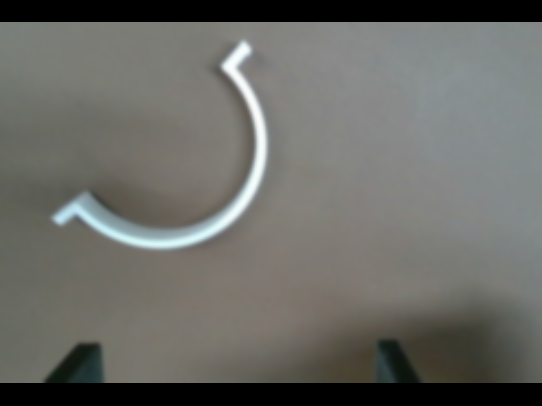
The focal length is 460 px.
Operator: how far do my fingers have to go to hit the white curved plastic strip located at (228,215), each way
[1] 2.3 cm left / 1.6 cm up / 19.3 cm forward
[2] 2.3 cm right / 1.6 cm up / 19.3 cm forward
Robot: 1
